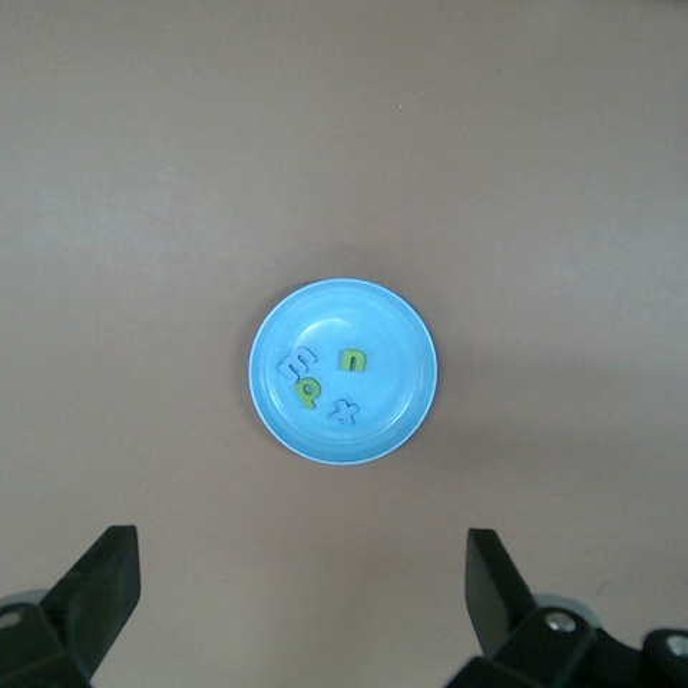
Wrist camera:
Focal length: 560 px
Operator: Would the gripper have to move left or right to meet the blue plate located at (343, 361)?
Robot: Right.
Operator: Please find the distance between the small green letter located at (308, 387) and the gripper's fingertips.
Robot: About 44.4 centimetres.
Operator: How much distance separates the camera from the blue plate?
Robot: About 60.8 centimetres.
